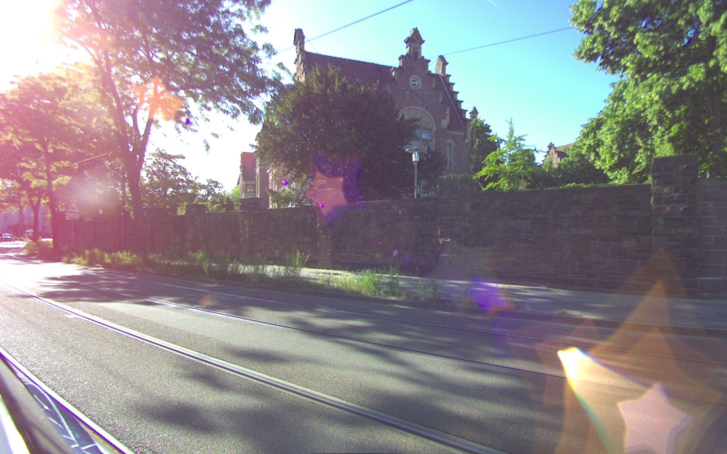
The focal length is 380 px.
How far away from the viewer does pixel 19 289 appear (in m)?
10.5

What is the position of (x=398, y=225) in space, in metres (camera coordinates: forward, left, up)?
(11.57, -1.23, 0.02)

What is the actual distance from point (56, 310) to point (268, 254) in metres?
8.39

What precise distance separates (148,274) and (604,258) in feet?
47.3

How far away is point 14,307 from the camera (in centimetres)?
784

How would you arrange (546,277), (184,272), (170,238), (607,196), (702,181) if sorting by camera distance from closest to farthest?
(702,181) → (607,196) → (546,277) → (184,272) → (170,238)

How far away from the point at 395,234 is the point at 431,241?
1.21 metres

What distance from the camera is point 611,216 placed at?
8.19m

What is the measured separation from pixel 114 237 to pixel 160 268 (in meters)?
14.2

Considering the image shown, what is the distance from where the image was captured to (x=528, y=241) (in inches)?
365

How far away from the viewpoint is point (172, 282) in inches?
476

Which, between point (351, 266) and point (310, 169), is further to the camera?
point (310, 169)

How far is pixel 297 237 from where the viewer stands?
1438cm

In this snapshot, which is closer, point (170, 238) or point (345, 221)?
point (345, 221)

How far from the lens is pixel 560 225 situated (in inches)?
348

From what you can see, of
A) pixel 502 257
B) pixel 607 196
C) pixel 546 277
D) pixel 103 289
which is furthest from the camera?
pixel 103 289

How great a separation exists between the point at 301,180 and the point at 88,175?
30324 millimetres

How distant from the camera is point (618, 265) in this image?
8.09 metres

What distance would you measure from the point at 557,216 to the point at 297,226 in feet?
29.3

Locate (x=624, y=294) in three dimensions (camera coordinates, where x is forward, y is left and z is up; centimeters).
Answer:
(789, -557, -139)

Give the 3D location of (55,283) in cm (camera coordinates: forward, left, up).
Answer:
(1195, 956, -178)

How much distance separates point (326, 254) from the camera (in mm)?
13332

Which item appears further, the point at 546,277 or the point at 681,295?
the point at 546,277
